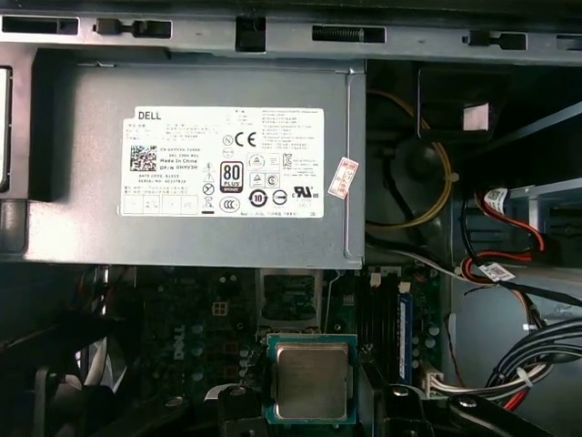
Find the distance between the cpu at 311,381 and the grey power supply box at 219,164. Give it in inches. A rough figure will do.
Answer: About 4 inches.
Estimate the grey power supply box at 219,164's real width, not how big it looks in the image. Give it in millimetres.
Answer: About 80 millimetres.
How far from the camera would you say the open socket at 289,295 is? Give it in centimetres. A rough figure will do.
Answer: About 28 centimetres.
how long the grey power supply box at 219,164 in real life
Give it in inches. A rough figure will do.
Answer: About 5 inches.
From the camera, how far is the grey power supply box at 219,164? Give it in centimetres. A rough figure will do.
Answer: About 14 centimetres.
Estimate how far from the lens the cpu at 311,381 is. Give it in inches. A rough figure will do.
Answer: About 6 inches.
